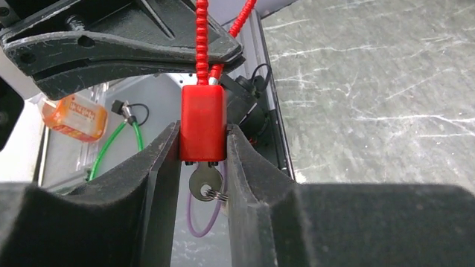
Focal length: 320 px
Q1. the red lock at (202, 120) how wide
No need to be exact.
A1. approximately 2 centimetres

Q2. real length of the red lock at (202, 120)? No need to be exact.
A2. approximately 3 centimetres

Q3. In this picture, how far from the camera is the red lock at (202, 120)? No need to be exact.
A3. approximately 13 centimetres

